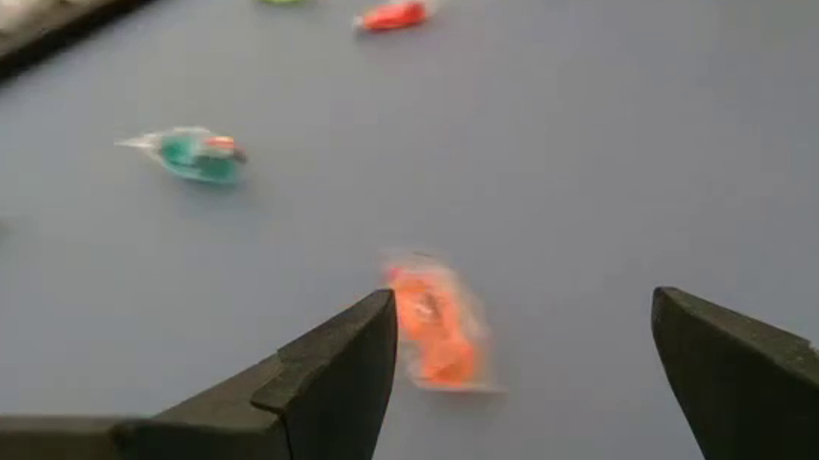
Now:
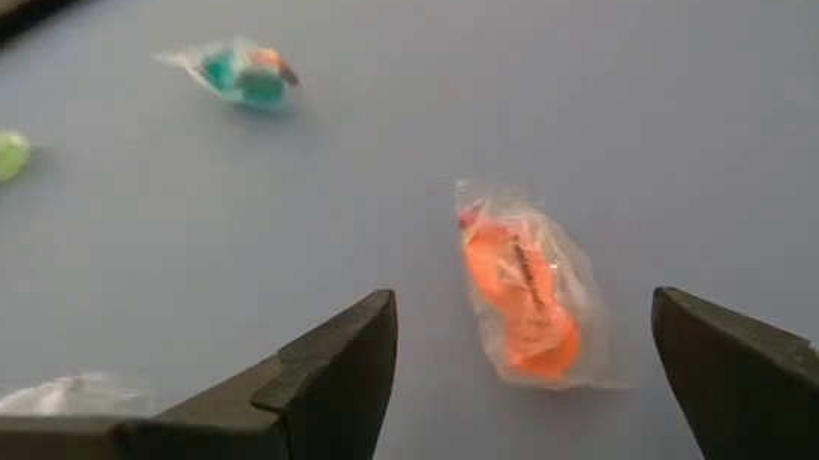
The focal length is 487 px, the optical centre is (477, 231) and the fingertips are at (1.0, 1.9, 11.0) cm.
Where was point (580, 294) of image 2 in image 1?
[475, 327]
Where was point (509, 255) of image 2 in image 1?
[424, 300]
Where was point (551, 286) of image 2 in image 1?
[454, 322]
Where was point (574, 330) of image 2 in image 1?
[470, 352]
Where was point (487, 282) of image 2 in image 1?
[407, 320]
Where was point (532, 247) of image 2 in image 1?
[440, 294]
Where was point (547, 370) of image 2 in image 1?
[451, 381]
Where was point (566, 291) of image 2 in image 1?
[465, 325]
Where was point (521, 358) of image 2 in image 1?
[432, 372]
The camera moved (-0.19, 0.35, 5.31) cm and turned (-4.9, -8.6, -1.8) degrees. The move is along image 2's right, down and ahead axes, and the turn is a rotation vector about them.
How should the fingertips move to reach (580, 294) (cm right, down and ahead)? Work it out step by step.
In image 1: (475, 327)
Lens distortion: small
With the camera's turn undone = (475, 327) rotated by (4.9, 8.6, 1.8) degrees = (546, 286)
Disparity in x = 546 − 580 = -34 px
Pixels from centre = 546 − 477 = 69 px
Depth = (focal length × move right − pixels from centre × move ahead) / disparity = (487 × (-0.19) − 69 × 5.31) / (-34) = (-92.53 − 366.39) / (-34) = -458.92 / (-34) = 13.5 cm
Right of the camera = (x − centre x) × depth / focal length = (580 − 477) × 13.5 / 487 = 2.9 cm
Down from the camera = (y − centre y) × depth / focal length = (294 − 231) × 13.5 / 487 = 1.7 cm
Offset = (right, down, depth) − fingertips = (2.9, 1.7, 13.5) − (1.0, 1.9, 11.0) = (1.9, -0.2, 2.5) cm
Between the fingers? no
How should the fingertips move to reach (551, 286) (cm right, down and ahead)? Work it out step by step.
In image 1: (454, 322)
Lens distortion: small
With the camera's turn undone = (454, 322) rotated by (4.9, 8.6, 1.8) degrees = (525, 280)
Disparity in x = 525 − 551 = -26 px
Pixels from centre = 525 − 477 = 48 px
Depth = (focal length × move right − pixels from centre × move ahead) / disparity = (487 × (-0.19) − 48 × 5.31) / (-26) = (-92.53 − 254.88) / (-26) = -347.41 / (-26) = 13.4 cm
Right of the camera = (x − centre x) × depth / focal length = (551 − 477) × 13.4 / 487 = 2.0 cm
Down from the camera = (y − centre y) × depth / focal length = (286 − 231) × 13.4 / 487 = 1.5 cm
Offset = (right, down, depth) − fingertips = (2.0, 1.5, 13.4) − (1.0, 1.9, 11.0) = (1.0, -0.4, 2.4) cm
Between the fingers? no
